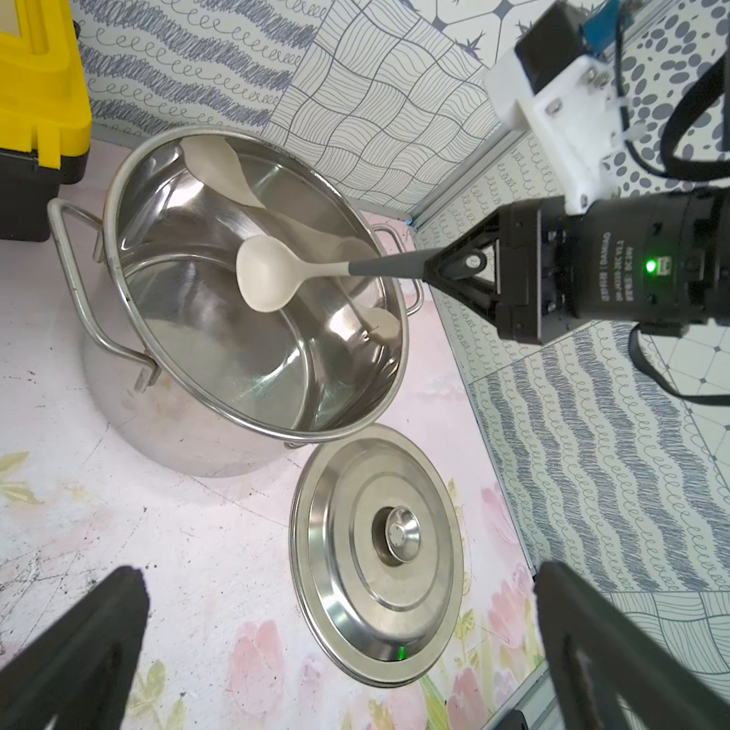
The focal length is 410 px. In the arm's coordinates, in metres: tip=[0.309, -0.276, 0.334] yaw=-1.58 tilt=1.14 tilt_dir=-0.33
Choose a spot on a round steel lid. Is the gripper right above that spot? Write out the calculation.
Round steel lid: at (374, 521)
Spot straight below the gripper: (108, 623)
Error right in the picture ~ 0.255 m
Error up in the picture ~ 0.099 m
Picture right, in the arm's axes = (cos(yaw), sin(yaw)) = (cos(-1.58), sin(-1.58)) = (-0.009, -1.000)
Picture up, in the arm's axes = (-sin(yaw), cos(yaw)) = (1.000, -0.009)
Move = error right * picture right + error up * picture up = 0.255 * (-0.009, -1.000) + 0.099 * (1.000, -0.009) = (0.097, -0.256) m
Goal = tip + move = (0.309, -0.276) + (0.097, -0.256) = (0.406, -0.532) m
Length of the move = sqrt(0.097**2 + (-0.256)**2) = 0.274 m
Lined up (within 0.02 m)? 0.274 >= 0.02, so no
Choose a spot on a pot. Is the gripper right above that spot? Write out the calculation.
Pot: at (305, 373)
Spot straight below the gripper: (108, 623)
Error right in the picture ~ 0.153 m
Error up in the picture ~ 0.251 m
Picture right, in the arm's axes = (cos(yaw), sin(yaw)) = (cos(-1.58), sin(-1.58)) = (-0.009, -1.000)
Picture up, in the arm's axes = (-sin(yaw), cos(yaw)) = (1.000, -0.009)
Move = error right * picture right + error up * picture up = 0.153 * (-0.009, -1.000) + 0.251 * (1.000, -0.009) = (0.250, -0.155) m
Goal = tip + move = (0.309, -0.276) + (0.250, -0.155) = (0.559, -0.431) m
Length of the move = sqrt(0.250**2 + (-0.155)**2) = 0.294 m
Lined up (within 0.02 m)? 0.294 >= 0.02, so no
